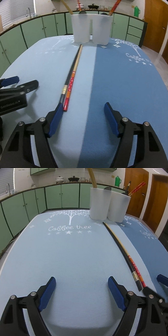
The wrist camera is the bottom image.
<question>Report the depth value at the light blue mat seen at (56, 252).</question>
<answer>I'd estimate 0.16 m.</answer>
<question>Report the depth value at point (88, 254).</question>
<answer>I'd estimate 0.16 m.</answer>
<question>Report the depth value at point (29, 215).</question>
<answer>I'd estimate 1.19 m.</answer>
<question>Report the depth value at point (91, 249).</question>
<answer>I'd estimate 0.17 m.</answer>
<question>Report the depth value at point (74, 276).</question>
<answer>I'd estimate 0.13 m.</answer>
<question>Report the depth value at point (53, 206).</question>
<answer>I'd estimate 1.84 m.</answer>
